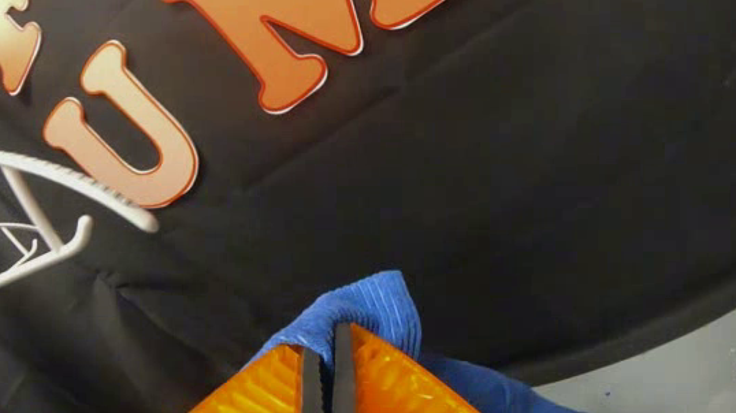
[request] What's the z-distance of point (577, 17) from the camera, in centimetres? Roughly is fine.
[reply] approx. 51 cm
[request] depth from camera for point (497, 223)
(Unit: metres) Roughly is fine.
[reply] approx. 0.73 m
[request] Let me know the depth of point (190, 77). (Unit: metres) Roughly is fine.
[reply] approx. 0.61 m
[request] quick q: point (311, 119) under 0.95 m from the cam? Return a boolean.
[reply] true
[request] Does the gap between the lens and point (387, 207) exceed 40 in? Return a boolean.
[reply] false
